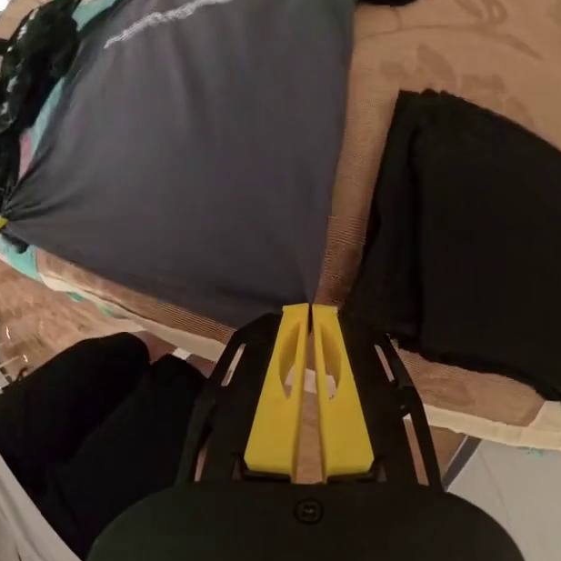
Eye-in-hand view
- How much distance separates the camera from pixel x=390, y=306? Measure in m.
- 0.260m
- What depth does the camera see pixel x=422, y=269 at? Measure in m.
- 0.241m
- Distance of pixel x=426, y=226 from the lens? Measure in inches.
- 9.4in
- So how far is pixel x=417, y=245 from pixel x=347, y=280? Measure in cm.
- 9.3cm
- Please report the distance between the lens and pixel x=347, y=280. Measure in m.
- 0.301m
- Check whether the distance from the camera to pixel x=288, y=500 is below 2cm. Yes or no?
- no
